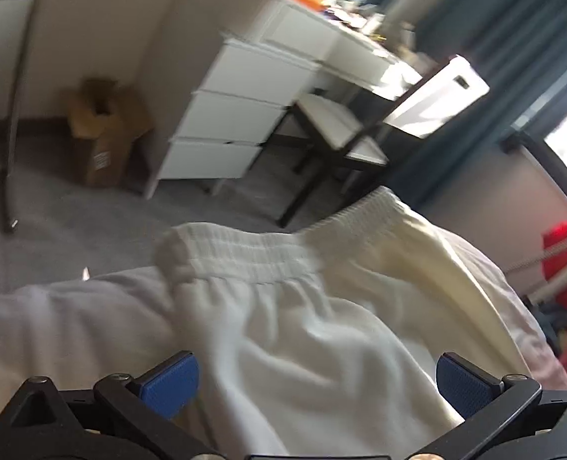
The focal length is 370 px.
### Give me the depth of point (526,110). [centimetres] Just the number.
139.6

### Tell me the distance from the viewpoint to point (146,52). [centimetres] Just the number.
116.4

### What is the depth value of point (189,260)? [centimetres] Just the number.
24.4

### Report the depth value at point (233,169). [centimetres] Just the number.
133.3

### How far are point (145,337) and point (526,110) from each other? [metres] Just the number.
1.786

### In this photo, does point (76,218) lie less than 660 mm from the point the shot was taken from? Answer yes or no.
no

